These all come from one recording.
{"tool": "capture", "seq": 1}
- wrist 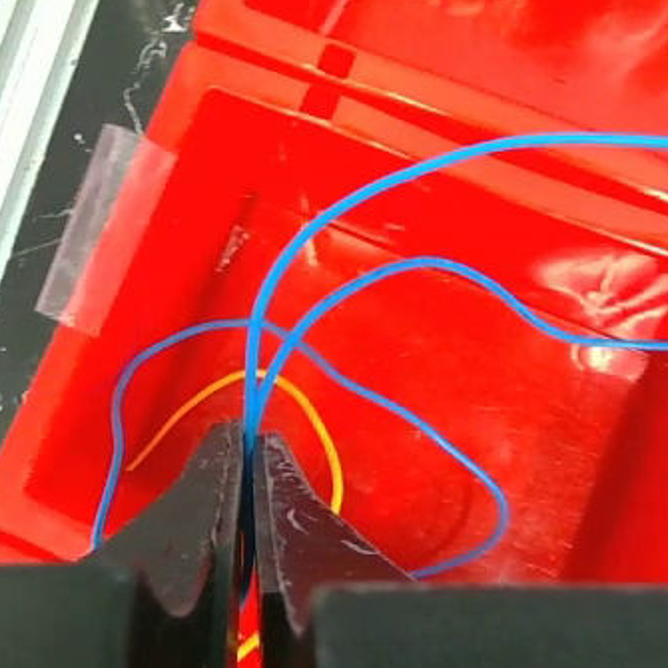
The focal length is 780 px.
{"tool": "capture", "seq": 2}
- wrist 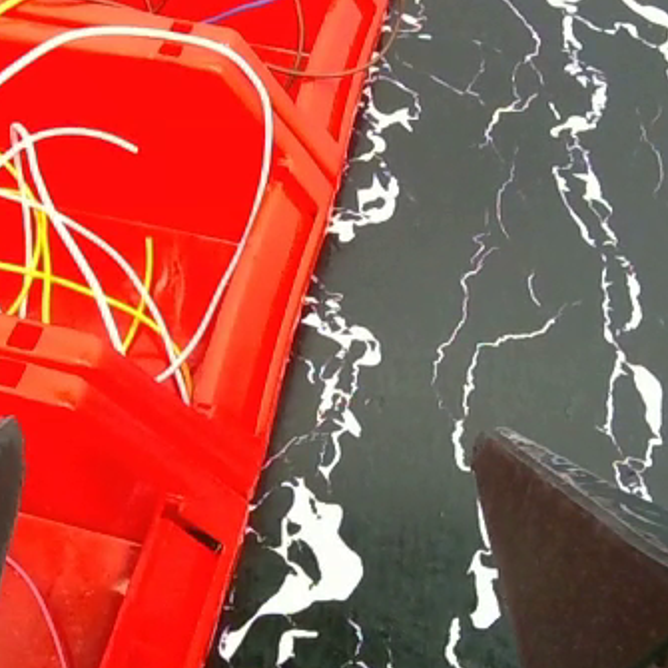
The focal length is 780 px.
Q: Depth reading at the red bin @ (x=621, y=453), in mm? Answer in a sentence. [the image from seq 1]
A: The camera is separated from the red bin @ (x=621, y=453) by 231 mm.
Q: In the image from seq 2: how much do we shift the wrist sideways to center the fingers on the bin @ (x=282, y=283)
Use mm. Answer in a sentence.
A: The left/right gap between the gripper fingers and the bin @ (x=282, y=283) measures 7 mm right.
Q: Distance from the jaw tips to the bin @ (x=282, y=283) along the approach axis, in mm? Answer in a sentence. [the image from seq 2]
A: The approach depth from the fingertips to the bin @ (x=282, y=283) is about 91 mm.
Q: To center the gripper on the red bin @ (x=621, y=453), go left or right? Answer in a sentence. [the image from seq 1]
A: The red bin @ (x=621, y=453) lies to the gripper's right.
